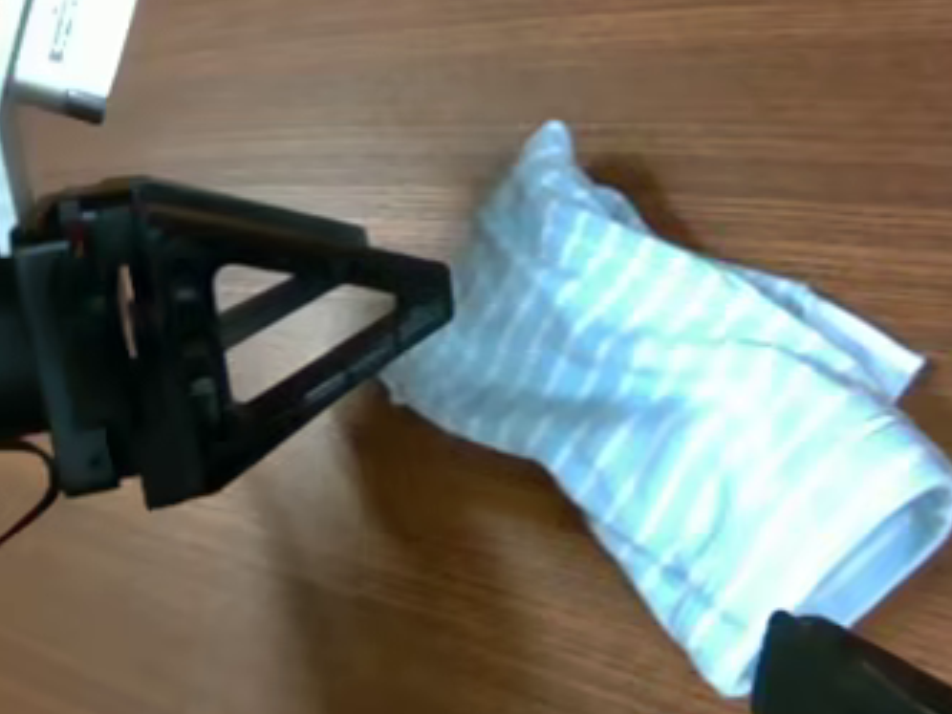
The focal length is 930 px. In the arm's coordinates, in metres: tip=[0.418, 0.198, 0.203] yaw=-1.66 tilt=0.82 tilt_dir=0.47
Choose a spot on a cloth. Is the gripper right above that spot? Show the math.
Cloth: at (635, 362)
Spot straight below the gripper: (687, 589)
Error right in the image ≈ -0.007 m
Error up in the image ≈ 0.061 m
Image right, in the arm's axes = (cos(yaw), sin(yaw)) = (cos(-1.66), sin(-1.66)) = (-0.089, -0.996)
Image up, in the arm's axes = (-sin(yaw), cos(yaw)) = (0.996, -0.089)
Move = error right · image right + error up · image up = -0.007 · (-0.089, -0.996) + 0.061 · (0.996, -0.089) = (0.061, 0.002) m
New position = tip + move = (0.418, 0.198) + (0.061, 0.002) = (0.479, 0.200) m
Distance to move = √(0.061² + 0.002²) = 0.061 m
Lined up (within 0.02 m)? 0.061 ≥ 0.02, so no
